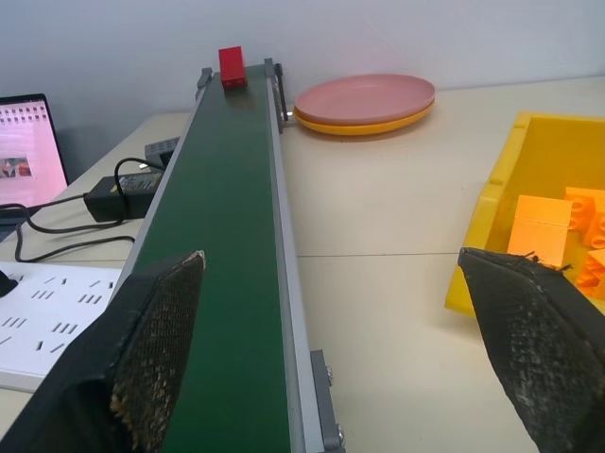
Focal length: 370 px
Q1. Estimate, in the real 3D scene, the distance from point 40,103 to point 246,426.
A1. 0.812 metres

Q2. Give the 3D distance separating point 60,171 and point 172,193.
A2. 0.644 metres

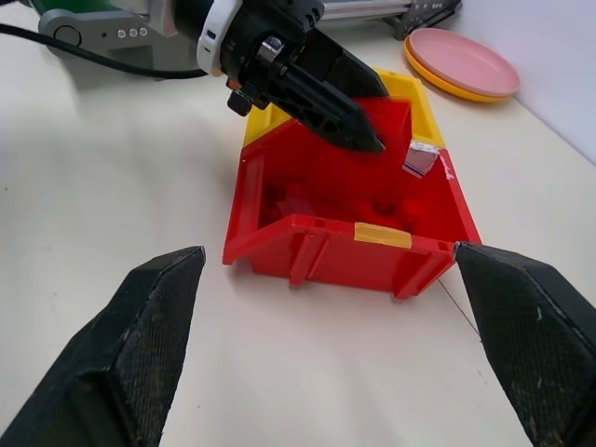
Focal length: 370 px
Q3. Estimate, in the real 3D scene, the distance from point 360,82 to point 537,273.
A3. 0.187 metres

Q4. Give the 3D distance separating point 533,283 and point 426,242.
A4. 0.170 metres

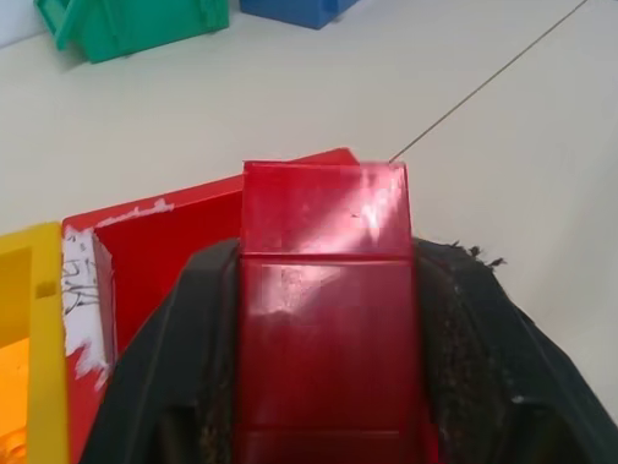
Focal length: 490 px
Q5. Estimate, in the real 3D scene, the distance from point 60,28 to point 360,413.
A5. 0.478 metres

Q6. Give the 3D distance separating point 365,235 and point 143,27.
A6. 0.461 metres

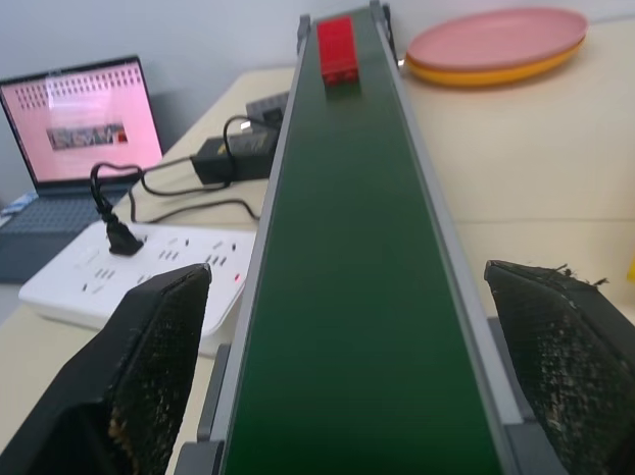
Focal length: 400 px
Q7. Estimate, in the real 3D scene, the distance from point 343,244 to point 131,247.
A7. 0.192 metres

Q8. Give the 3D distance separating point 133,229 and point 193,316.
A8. 0.280 metres

